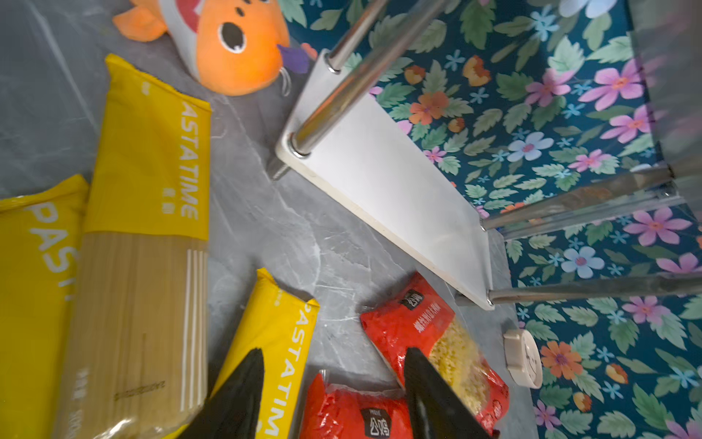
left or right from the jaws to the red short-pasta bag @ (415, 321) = right
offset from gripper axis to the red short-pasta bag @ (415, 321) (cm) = right by 11.0 / down by 17.5
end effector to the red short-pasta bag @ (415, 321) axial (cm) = 18.0
